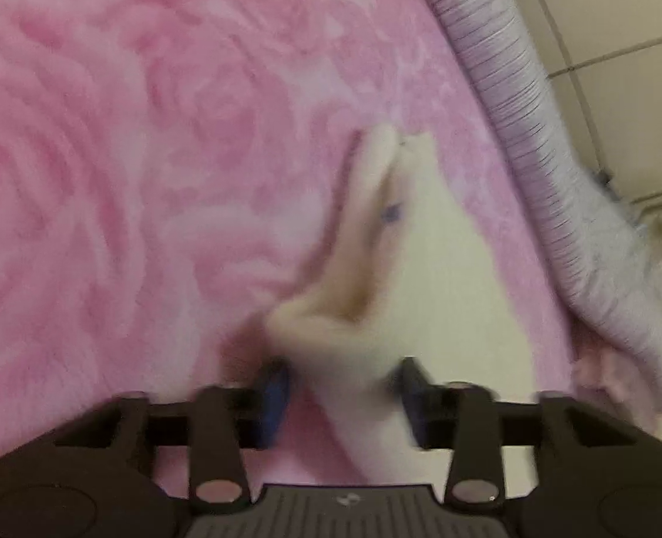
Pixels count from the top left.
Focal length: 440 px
Prompt: What is the distance between the spot at (514, 279) and the pink blanket at (61, 150), measured point to point?
Response: Somewhere around 0.595 m.

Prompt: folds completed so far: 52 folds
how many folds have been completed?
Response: 52 folds

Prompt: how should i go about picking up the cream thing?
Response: pinch a raised fold of the soft fabric gently and lift it slowly.

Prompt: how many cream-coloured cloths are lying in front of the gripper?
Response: there's just one.

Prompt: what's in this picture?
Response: a blurry view of a folded cream-coloured cloth on a pink rose-patterned surface, with a dark gripper reaching in from the bottom and a pale ribbed roll and some tiles at the right.

